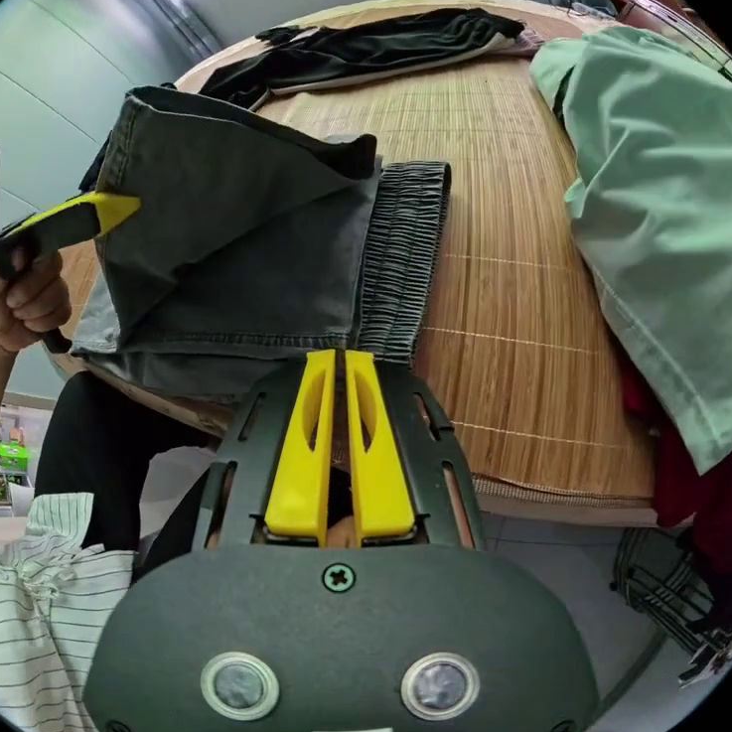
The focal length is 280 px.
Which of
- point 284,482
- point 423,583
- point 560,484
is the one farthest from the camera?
point 560,484

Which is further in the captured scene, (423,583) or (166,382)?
(166,382)

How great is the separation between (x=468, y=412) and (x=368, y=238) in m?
0.155

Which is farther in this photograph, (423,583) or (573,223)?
(573,223)

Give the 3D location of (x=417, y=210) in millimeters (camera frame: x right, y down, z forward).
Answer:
(45, -129, 208)

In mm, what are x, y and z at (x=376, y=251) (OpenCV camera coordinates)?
(10, -90, 209)

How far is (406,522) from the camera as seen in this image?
2.40 inches

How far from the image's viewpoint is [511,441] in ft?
0.598

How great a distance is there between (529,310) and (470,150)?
8.11 inches

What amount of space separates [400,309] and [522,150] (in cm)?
26.0

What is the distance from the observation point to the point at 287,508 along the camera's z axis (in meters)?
0.062

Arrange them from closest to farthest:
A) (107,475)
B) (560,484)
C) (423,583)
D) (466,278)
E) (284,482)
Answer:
(423,583) → (284,482) → (560,484) → (466,278) → (107,475)

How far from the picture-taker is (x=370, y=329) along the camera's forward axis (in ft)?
0.636

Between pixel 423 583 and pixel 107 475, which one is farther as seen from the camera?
pixel 107 475

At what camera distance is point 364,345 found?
0.622ft

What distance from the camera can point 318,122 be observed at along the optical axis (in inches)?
12.72

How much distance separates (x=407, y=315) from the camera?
19.4 cm

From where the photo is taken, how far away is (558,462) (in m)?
0.168

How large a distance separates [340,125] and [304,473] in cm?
44.5

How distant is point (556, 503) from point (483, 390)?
0.339 ft

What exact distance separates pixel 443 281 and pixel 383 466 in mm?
190

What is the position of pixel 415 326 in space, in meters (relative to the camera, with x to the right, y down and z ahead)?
(0.034, -0.027, 0.186)

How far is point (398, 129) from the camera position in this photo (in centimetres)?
28.2
